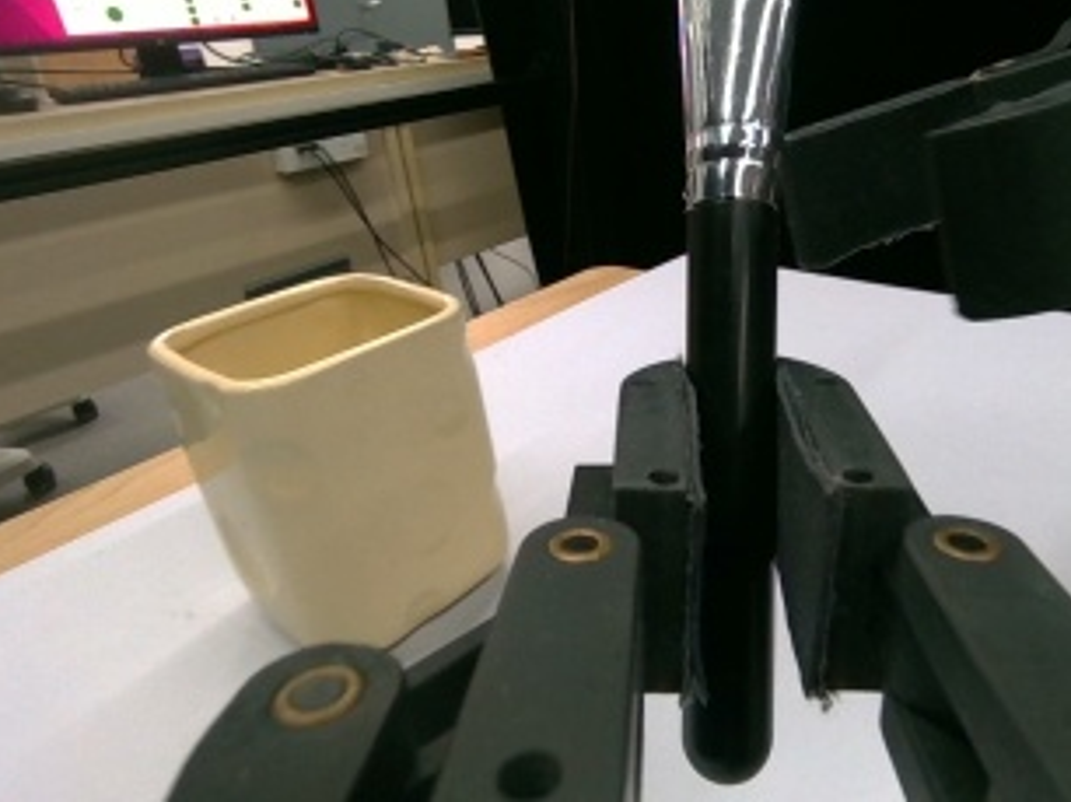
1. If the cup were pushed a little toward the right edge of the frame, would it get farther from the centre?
no
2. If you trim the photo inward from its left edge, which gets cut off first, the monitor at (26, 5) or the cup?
the monitor
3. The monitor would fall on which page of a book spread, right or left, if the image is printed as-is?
left
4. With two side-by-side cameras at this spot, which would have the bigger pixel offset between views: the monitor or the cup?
the cup
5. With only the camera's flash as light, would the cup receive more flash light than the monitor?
yes
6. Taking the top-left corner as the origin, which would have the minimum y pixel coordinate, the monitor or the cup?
the monitor
